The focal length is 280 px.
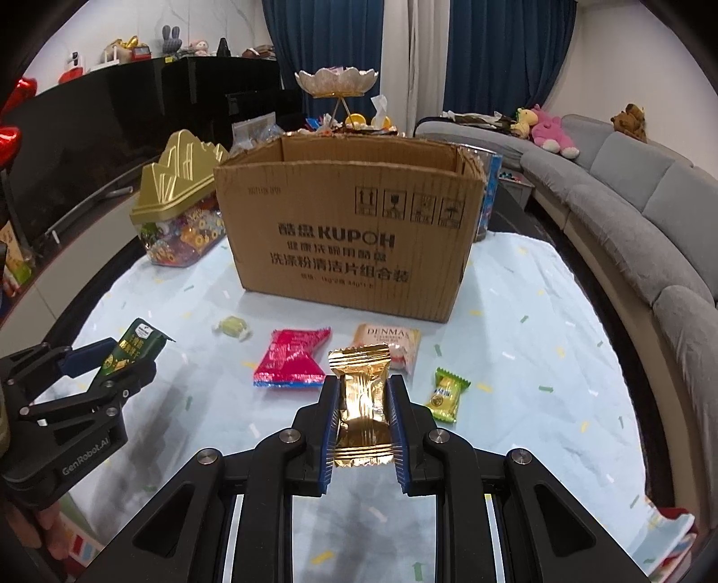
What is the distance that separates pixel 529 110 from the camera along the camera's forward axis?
1664 mm

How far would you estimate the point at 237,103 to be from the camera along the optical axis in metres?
1.252

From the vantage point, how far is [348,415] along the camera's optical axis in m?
0.109

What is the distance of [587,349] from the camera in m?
0.239

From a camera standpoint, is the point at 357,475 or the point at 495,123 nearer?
the point at 357,475

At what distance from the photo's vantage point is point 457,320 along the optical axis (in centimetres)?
27.7

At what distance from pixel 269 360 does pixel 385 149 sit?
10.49 inches

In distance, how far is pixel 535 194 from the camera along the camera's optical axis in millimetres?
1333

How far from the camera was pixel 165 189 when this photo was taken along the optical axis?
0.926 ft

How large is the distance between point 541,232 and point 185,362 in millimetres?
1720

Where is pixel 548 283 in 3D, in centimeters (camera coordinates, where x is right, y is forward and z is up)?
(25.8, 32.4, 3.5)

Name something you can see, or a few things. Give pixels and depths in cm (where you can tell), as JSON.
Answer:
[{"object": "gold foil packet", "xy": [361, 403], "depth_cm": 11.2}, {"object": "grey sofa", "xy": [628, 215]}]

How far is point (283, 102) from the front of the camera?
5.832ft

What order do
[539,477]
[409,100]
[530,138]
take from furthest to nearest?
[409,100]
[530,138]
[539,477]

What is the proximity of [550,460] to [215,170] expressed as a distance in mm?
380

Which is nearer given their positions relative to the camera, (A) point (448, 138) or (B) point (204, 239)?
(B) point (204, 239)

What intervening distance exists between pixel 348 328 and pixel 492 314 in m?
0.160

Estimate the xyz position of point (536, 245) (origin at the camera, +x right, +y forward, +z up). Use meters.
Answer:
(0.288, 0.389, 0.105)
